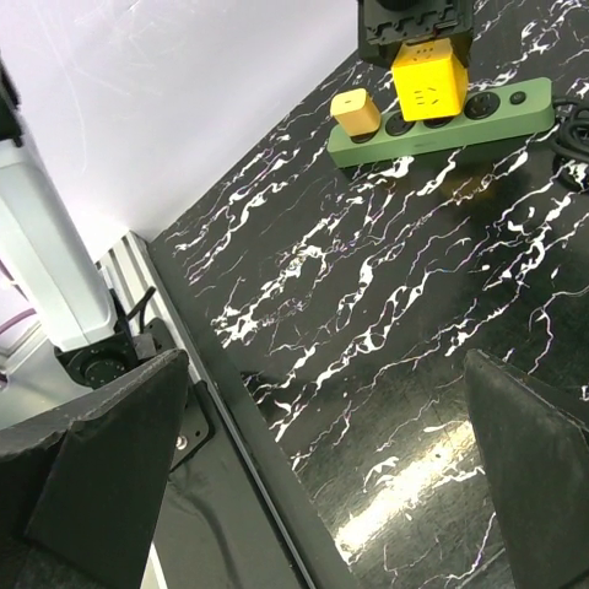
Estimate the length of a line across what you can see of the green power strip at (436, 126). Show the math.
Actual size ≈ 24.4 cm
Endpoints: (328, 150), (551, 102)
Size in pixels = sqrt((551 - 328)^2 + (150 - 102)^2) = 228 px
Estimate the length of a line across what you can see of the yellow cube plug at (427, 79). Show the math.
Actual size ≈ 7.1 cm
Endpoints: (395, 85), (466, 74)
Size in pixels = sqrt((466 - 395)^2 + (85 - 74)^2) = 72 px
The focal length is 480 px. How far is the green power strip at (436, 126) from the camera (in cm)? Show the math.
Distance = focal length * actual size / size in pixels = 480 * 24.4 / 228 = 51.4 cm
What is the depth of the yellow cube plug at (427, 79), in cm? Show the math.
Distance = focal length * actual size / size in pixels = 480 * 7.1 / 72 = 47.3 cm
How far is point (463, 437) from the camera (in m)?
0.385
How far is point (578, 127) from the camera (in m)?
0.454
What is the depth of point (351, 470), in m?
0.416
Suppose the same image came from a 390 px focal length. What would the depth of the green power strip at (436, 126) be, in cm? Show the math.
Distance = focal length * actual size / size in pixels = 390 * 24.4 / 228 = 41.7 cm
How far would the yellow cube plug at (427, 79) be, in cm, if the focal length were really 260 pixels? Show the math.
Distance = focal length * actual size / size in pixels = 260 * 7.1 / 72 = 25.6 cm
